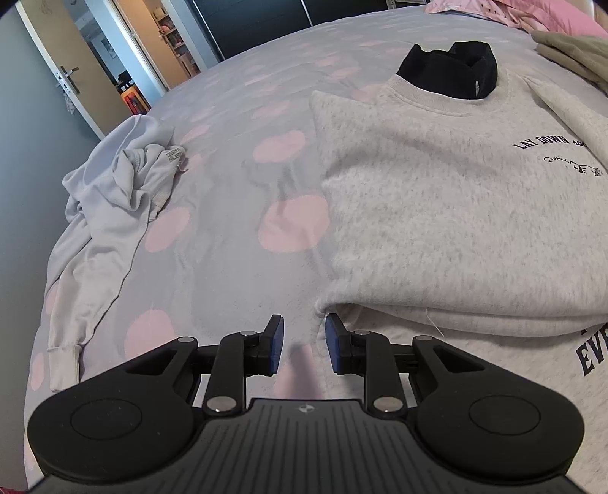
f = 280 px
I need to know: is pixel (301,18) nearer the camera than pixel (284,235) is?
Answer:
nope
What depth would a depth sensor at the camera report for pixel (156,367)?
Answer:
I'd say 7.7 cm.
how far away is pixel (276,187) from pixel (367,340)
Answer:
I'd say 23.9 cm.
I'm trying to tell which is farther from the camera, pixel (194,50) or pixel (276,187).
Answer:
I'd go with pixel (194,50).
If I'm looking through this camera, how far away is pixel (524,342)?
Answer:
13.7 cm or so.
Quick one: depth of pixel (367,340)?
Answer:
Depth: 9.7 cm.
distance pixel (194,50) and pixel (156,367)
Answer:
Looks like 241.8 cm.
Pixel (284,235) and pixel (301,18): distance?
Answer:
It's about 227.8 cm.
